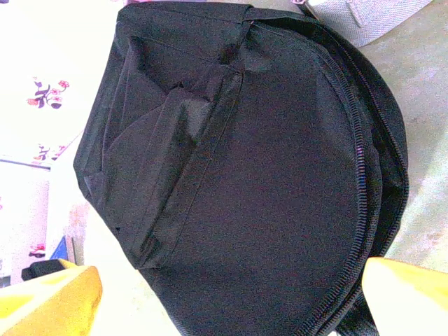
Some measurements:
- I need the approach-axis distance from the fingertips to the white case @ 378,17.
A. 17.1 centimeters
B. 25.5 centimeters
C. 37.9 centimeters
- A
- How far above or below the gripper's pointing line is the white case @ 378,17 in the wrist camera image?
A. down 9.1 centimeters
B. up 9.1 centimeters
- B
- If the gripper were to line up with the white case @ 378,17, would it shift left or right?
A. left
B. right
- B
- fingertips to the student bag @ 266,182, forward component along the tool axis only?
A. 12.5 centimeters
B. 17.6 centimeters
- A
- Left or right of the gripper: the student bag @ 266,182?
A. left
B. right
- B
